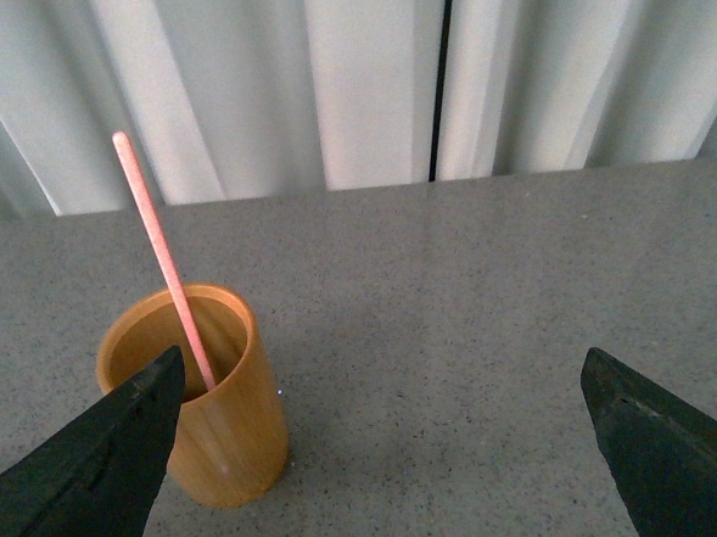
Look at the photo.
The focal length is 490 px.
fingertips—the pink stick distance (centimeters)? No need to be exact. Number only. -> 20
